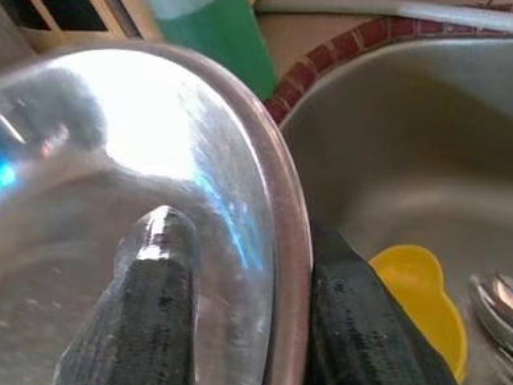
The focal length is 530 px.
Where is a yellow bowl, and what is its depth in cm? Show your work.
Location: (409, 270)
Edge pixels: (392, 246), (467, 346)
Size in the image = sqrt((467 - 392)**2 + (346 - 246)**2) = 125 px
True size ~ 8.1 cm
Distance = focal length * true size / size in the image = 530 * 8.1 / 125 = 34.3 cm
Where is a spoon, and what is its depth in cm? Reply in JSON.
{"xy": [512, 313], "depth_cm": 33.9}
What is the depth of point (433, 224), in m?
0.414
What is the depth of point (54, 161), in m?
0.184
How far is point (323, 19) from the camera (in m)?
0.396
